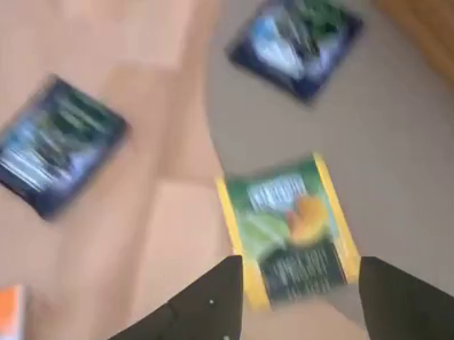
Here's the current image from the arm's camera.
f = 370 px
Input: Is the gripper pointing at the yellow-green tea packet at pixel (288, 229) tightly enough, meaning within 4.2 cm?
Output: yep
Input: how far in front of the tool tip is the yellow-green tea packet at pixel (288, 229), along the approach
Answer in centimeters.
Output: 9.6 cm
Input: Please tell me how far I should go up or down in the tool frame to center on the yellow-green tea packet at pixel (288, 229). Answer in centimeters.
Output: down: 2.9 cm
